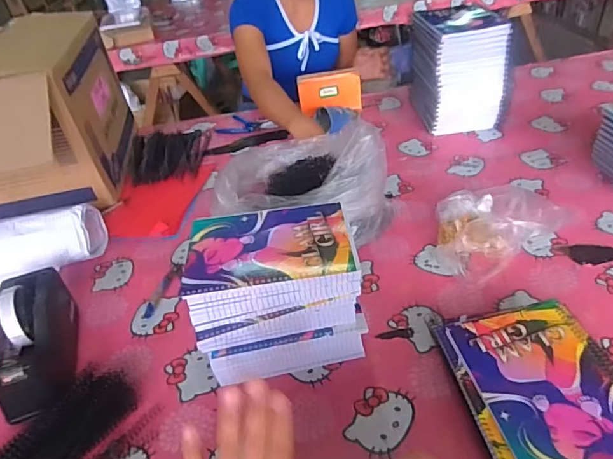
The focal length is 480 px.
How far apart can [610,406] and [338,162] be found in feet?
1.598

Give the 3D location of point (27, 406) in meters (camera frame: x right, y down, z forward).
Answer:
(-0.356, 0.227, 0.620)

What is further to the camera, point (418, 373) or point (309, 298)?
point (418, 373)

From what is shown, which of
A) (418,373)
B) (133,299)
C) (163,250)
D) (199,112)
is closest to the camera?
(418,373)

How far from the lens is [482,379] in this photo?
536 mm

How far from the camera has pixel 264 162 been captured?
905 mm

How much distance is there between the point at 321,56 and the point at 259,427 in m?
1.223

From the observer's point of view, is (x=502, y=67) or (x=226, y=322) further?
(x=502, y=67)

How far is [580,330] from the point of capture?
0.572 m

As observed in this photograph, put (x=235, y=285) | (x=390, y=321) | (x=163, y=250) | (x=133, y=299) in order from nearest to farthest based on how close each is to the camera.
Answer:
(x=235, y=285) < (x=390, y=321) < (x=133, y=299) < (x=163, y=250)

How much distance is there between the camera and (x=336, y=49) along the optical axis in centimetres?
143.1

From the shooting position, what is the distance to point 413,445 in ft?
1.777

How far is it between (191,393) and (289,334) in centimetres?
16.3

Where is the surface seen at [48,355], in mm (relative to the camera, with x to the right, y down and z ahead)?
(-349, 170, 656)

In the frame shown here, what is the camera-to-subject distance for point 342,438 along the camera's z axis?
1.829 ft

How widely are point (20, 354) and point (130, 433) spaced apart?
0.181 m

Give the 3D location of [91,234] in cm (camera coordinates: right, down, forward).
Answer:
(-38.8, 0.9, 87.3)

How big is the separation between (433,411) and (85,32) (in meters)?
1.023

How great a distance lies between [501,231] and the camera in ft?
2.365

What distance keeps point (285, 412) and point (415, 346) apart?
315 mm

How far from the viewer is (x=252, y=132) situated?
4.071 ft

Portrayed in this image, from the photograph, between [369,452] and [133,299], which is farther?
[133,299]

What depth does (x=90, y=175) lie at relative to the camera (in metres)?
0.977
